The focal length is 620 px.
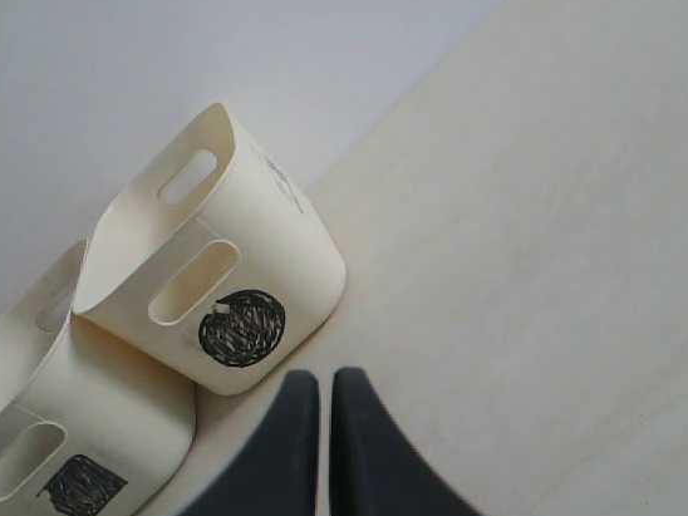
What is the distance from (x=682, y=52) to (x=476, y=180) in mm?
157

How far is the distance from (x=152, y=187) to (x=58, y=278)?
13.5cm

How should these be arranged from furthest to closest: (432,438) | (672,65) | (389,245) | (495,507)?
(389,245) → (672,65) → (432,438) → (495,507)

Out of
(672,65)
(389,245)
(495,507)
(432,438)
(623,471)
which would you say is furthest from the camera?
(389,245)

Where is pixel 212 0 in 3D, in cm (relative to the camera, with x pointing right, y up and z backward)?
(-12.4, 24.4, -58.2)

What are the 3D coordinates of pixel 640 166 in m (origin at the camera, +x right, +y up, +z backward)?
(0.177, 0.055, -0.376)

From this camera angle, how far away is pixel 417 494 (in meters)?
0.077

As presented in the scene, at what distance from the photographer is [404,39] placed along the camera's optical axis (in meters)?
0.648

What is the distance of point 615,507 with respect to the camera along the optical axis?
263mm

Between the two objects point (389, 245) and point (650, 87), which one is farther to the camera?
point (389, 245)

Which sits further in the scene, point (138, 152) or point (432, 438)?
point (138, 152)

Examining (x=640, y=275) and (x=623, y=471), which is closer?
(x=623, y=471)

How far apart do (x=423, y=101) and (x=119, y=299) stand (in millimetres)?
373

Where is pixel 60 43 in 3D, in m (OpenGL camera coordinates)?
(-0.261, 0.198, -0.565)

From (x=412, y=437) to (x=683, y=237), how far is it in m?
0.180

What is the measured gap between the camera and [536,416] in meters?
0.316

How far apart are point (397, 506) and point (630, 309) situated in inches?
11.06

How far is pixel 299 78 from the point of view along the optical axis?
63.6 centimetres

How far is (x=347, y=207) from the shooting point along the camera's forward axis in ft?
1.986

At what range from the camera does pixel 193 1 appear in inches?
22.78

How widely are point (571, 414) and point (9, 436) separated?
37.1 cm

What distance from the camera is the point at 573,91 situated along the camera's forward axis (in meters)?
0.473

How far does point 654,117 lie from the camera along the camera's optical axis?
15.57 inches
